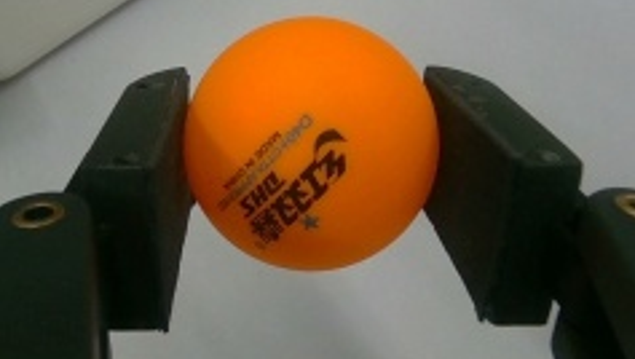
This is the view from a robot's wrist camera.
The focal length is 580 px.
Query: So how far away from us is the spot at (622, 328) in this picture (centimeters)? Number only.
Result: 6.4
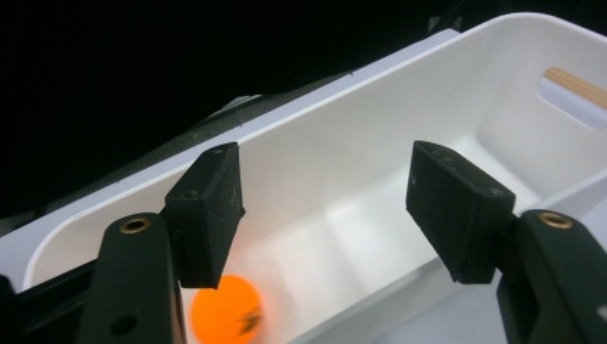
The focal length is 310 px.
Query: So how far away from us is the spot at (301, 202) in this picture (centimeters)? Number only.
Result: 20.9
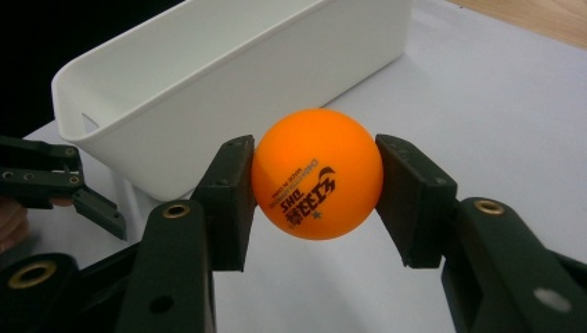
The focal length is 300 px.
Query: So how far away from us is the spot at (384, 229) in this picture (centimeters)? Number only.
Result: 19.8
